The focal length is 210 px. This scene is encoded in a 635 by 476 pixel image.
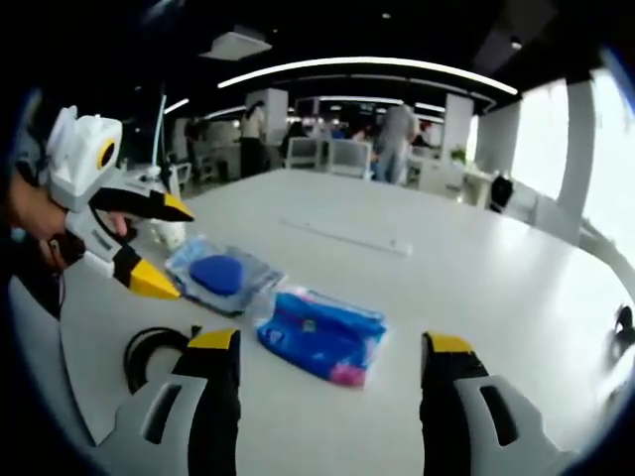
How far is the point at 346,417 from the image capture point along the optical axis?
0.472 ft

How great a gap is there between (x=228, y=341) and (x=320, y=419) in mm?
136

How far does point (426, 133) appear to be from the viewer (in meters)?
4.541

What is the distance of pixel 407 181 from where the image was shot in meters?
3.048

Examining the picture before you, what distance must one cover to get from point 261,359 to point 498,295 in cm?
40.3

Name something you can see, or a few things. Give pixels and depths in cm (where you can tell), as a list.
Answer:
- dark ceiling [416,30]
- blue snack bag [321,335]: 21.6 cm
- large white table [475,268]: 36.4 cm

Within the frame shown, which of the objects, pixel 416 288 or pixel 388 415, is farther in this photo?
pixel 416 288

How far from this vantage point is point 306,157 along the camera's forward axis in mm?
2722

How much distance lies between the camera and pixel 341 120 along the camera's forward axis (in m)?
3.053

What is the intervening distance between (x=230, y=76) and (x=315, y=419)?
5857 millimetres

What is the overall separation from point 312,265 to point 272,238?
4.87 inches

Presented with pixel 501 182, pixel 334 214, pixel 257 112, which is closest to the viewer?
pixel 334 214

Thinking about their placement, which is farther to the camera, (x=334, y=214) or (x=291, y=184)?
(x=291, y=184)

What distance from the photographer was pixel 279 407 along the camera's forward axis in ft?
0.492

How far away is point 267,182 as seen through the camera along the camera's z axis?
0.829 metres

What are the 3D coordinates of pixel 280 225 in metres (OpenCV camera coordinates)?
(-0.109, -0.037, 0.482)

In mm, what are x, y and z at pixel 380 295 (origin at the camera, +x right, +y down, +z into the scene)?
(79, 80, 299)

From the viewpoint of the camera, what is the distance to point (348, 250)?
1.323 feet
